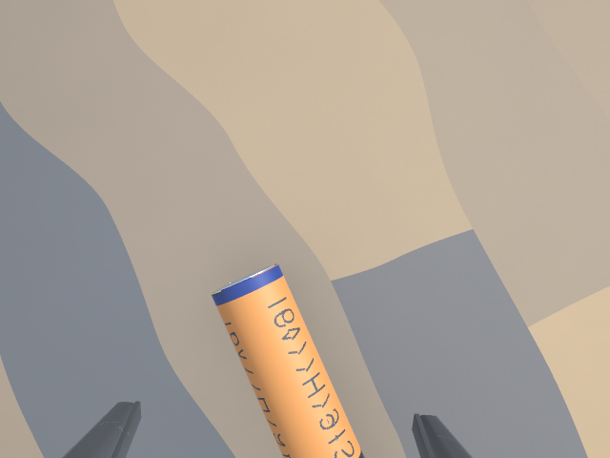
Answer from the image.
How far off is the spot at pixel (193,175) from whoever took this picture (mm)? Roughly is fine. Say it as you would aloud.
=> one hundred forty millimetres
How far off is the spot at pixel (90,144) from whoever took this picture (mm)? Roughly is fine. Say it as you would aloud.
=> one hundred forty-one millimetres
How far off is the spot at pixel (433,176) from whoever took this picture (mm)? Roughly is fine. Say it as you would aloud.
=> one hundred thirty-six millimetres
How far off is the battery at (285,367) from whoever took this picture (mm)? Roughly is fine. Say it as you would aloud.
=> one hundred twenty-one millimetres
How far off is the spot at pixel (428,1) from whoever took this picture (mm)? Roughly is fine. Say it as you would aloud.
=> one hundred thirty-five millimetres
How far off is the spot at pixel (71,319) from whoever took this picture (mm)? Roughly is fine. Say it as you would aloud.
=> one hundred forty-three millimetres
